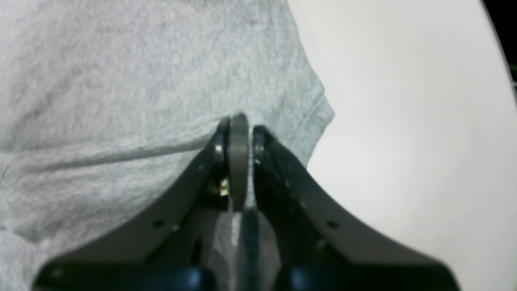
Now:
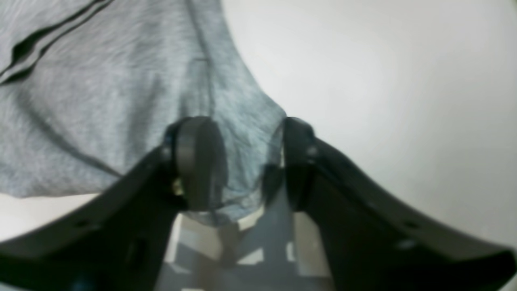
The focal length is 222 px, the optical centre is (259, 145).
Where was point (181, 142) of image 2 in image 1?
moved
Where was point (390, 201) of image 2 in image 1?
on the gripper
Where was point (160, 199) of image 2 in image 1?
on the gripper
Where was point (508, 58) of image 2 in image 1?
out of view
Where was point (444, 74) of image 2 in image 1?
out of view
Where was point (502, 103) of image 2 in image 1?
out of view
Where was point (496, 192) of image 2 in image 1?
out of view
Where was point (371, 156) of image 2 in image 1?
out of view
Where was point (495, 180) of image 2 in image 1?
out of view
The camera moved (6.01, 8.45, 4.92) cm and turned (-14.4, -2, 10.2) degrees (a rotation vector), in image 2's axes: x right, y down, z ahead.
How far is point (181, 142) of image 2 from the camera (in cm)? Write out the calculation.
Match in image 1: it moved, so can't triangulate
Depth ≈ 8.0 cm
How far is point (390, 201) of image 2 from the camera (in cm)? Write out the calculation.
Match in image 1: it moves with the camera, so can't triangulate
Depth ≈ 6.0 cm
